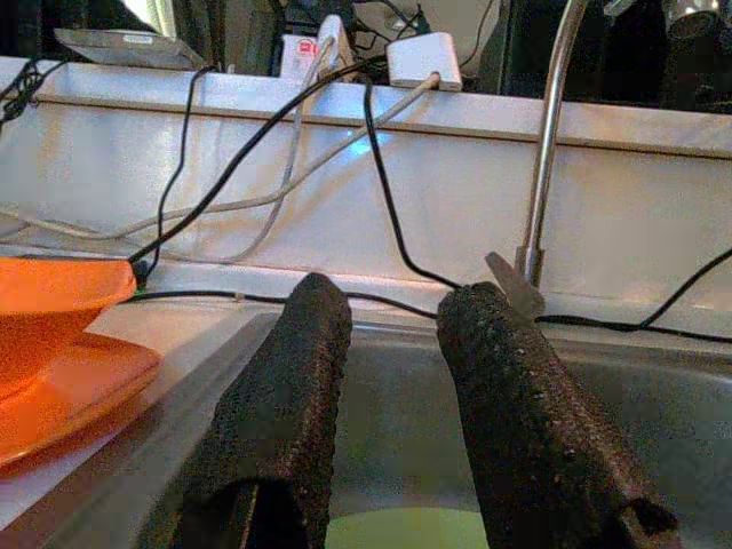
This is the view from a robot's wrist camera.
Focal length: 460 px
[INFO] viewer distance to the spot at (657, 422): 41.0 centimeters
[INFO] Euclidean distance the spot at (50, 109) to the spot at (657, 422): 68.8 centimeters
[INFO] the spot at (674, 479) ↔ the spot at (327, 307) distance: 46.2 centimeters
